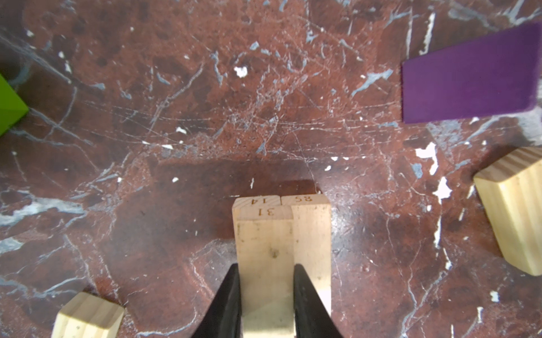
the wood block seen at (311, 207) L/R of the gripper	right
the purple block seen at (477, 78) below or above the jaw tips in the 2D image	above
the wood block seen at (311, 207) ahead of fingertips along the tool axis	1.5 cm
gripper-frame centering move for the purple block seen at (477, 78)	8.7 cm to the right / 8.4 cm up
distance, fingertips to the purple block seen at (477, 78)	12.3 cm
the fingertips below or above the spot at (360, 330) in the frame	above
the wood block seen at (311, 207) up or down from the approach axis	up
